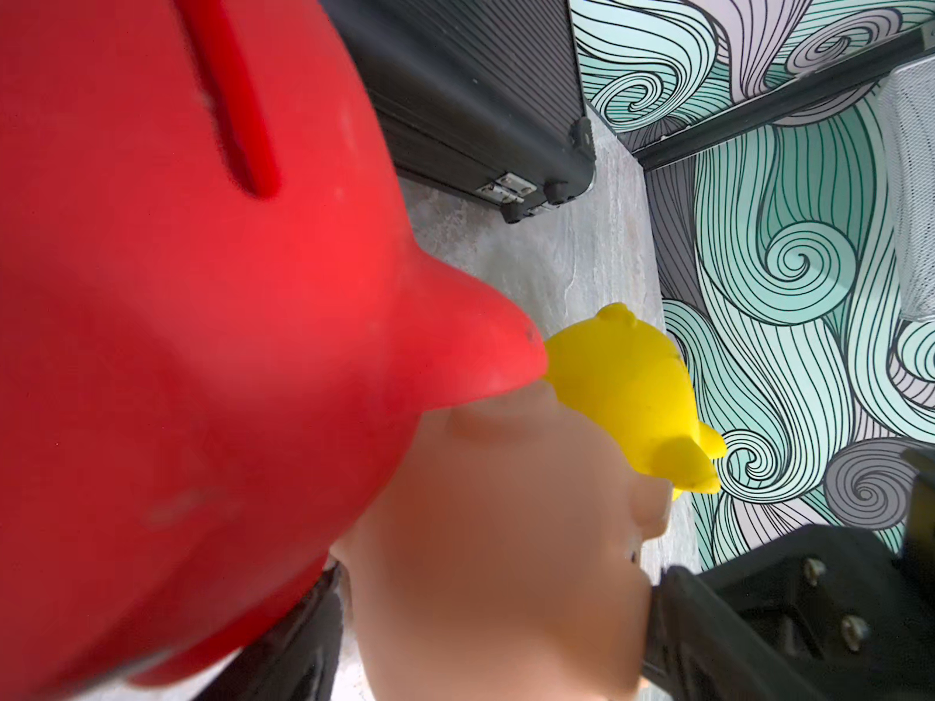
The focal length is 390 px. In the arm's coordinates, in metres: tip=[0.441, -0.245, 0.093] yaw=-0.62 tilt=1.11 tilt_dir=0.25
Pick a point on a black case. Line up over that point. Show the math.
Black case: pixel (467, 66)
Where the gripper would land: (499, 580)
Error right in the image: about 0.003 m
Error up in the image: about 0.168 m
Image right, in the arm's axes = (cos(yaw), sin(yaw)) = (cos(-0.62), sin(-0.62)) = (0.814, -0.581)
Image up, in the arm's axes = (-sin(yaw), cos(yaw)) = (0.581, 0.814)
Move = error right * image right + error up * image up = 0.003 * (0.814, -0.581) + 0.168 * (0.581, 0.814) = (0.100, 0.135) m
Target = tip + move = (0.441, -0.245) + (0.100, 0.135) = (0.541, -0.110) m
Length of the move = sqrt(0.100^2 + 0.135^2) = 0.168 m
Lined up to begin with (within 0.02 m)? 0.168 >= 0.02, so no
